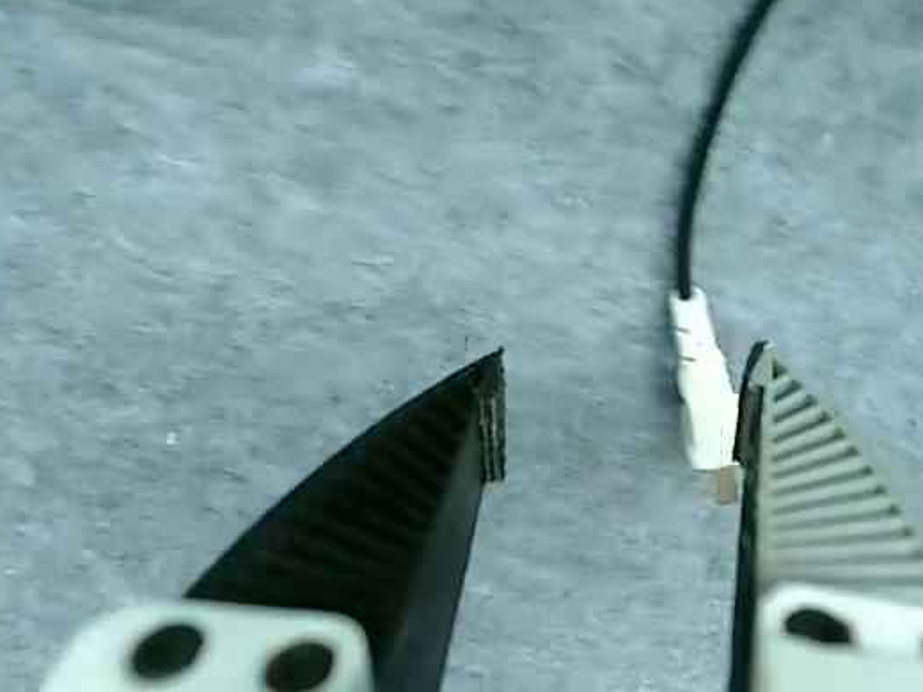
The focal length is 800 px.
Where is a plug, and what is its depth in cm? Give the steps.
Position in the image: (702, 396)
Edge pixels: (695, 288), (716, 471)
Apparent span = sqrt((716 - 695)**2 + (471 - 288)**2) = 184 px
True span ~ 4.2 cm
Distance from the camera = focal length * true span / apparent span = 800 * 4.2 / 184 = 18.3 cm
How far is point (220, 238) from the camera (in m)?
0.17
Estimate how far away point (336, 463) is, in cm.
10.3
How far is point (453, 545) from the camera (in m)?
0.10
